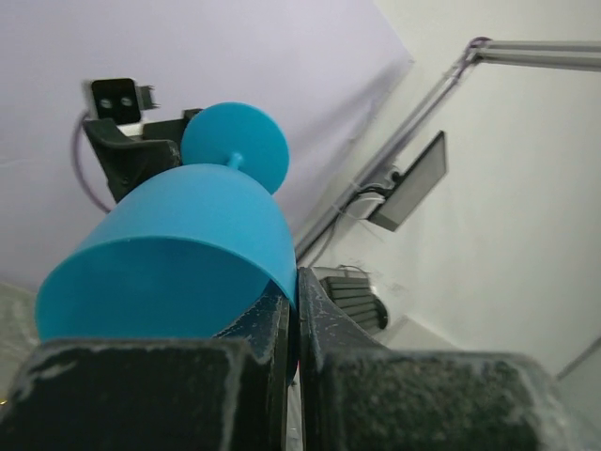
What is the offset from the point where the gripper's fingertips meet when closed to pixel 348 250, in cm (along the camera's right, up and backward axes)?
(14.9, -4.9, -97.4)

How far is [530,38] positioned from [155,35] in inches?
38.83

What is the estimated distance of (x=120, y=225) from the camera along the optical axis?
101mm

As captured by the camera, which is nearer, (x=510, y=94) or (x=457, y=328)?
(x=510, y=94)

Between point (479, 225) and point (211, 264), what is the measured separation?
1.323 m

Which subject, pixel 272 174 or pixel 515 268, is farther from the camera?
pixel 515 268

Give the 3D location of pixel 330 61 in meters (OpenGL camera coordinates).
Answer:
(0.066, 0.357, -0.785)

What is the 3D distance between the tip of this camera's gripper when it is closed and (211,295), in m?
0.050

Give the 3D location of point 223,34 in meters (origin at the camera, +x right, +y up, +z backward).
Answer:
(-0.141, 0.357, -0.673)

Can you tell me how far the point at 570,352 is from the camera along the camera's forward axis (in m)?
2.178

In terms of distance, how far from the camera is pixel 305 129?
2.716ft

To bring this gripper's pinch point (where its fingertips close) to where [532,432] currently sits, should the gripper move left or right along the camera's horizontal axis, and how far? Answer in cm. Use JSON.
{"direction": "right", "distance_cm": 1.9}

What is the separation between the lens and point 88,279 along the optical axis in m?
0.135

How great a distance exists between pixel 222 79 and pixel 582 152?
4.388 feet

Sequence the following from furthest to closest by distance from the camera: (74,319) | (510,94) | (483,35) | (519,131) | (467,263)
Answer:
(467,263) > (519,131) > (510,94) > (483,35) > (74,319)

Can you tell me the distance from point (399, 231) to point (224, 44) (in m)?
0.758

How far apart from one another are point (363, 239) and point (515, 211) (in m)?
0.642

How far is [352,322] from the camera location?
96 mm

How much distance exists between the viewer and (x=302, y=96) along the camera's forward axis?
0.791m

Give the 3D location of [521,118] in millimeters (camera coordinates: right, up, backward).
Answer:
(695, 341, -1138)

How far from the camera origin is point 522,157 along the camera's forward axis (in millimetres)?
1221

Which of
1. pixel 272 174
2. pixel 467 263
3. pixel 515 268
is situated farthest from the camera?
pixel 515 268

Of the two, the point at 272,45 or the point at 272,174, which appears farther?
the point at 272,45

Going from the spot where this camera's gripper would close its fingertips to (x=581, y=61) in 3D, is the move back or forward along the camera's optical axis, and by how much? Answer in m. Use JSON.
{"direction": "forward", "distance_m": 0.398}

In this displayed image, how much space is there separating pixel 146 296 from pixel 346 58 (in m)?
0.772

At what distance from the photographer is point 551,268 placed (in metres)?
1.632

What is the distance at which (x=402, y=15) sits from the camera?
32.61 inches
